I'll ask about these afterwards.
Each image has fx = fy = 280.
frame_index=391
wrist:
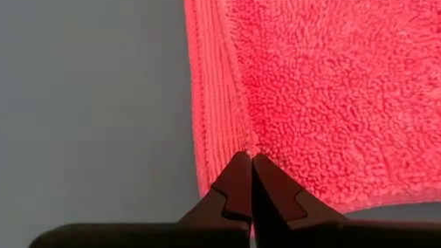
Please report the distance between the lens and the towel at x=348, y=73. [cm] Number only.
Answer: 12.1
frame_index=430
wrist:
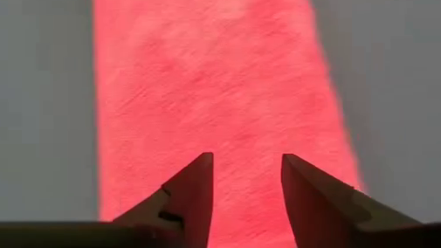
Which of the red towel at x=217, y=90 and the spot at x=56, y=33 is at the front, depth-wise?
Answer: red towel at x=217, y=90
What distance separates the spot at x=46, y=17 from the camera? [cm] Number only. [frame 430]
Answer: 27.3
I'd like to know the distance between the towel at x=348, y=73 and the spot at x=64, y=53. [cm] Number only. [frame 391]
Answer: 15.2
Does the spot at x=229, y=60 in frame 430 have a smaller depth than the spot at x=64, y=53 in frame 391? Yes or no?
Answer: No
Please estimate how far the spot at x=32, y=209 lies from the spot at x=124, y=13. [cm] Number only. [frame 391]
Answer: 11.8
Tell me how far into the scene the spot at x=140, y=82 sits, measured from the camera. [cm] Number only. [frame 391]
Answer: 14.8
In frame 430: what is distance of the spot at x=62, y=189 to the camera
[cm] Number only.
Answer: 20.9
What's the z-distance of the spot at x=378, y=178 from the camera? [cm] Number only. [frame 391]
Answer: 11.2
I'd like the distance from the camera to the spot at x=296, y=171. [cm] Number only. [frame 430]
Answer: 8.7
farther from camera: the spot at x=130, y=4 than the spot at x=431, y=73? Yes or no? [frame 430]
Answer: Yes
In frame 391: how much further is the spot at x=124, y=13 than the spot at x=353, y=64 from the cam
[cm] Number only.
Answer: 3.4
